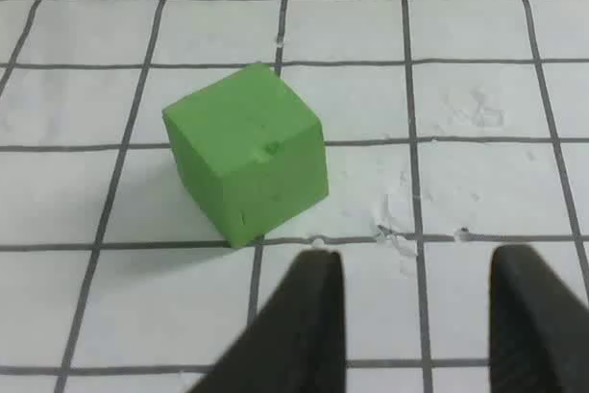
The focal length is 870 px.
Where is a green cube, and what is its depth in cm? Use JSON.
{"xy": [243, 127], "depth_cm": 24.9}
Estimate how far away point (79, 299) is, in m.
0.25
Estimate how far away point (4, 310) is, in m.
0.25
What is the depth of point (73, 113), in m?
0.30
